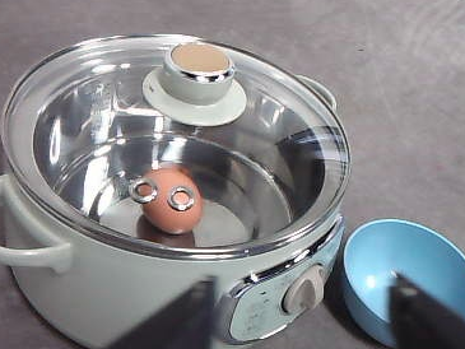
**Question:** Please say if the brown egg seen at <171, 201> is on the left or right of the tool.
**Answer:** left

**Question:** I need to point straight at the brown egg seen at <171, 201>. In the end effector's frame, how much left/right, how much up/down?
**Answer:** left by 3.9 inches, then down by 3.8 inches

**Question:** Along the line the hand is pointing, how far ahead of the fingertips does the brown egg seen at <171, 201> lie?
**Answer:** approx. 11.2 inches

